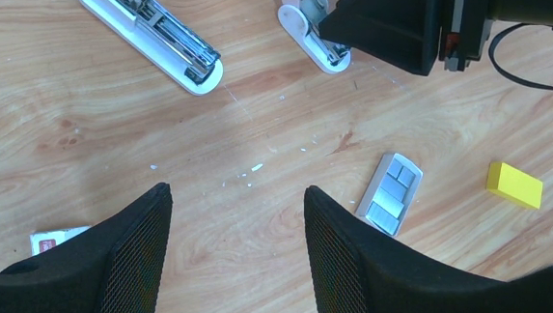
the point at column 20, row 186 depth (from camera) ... 8.9 inches
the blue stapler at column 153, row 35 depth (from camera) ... 9.5 inches
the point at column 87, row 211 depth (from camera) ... 9.4 inches
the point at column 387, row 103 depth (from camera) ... 13.3 inches
